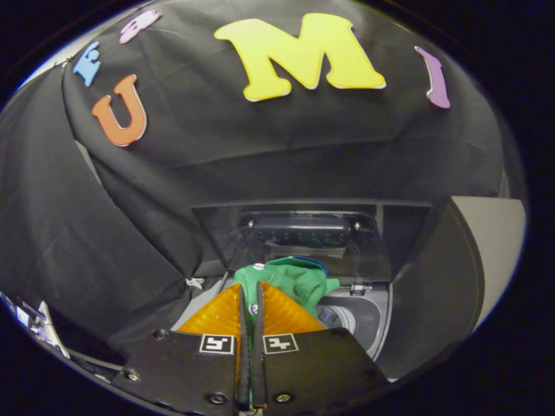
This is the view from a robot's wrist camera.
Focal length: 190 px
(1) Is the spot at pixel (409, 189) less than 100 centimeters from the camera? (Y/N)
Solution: Y
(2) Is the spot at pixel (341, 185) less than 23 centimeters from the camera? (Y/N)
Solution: N
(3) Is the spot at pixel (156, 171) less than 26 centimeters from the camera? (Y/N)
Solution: N
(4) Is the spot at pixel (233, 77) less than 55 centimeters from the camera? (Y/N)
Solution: Y
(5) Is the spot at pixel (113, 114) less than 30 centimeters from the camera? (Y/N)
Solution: N
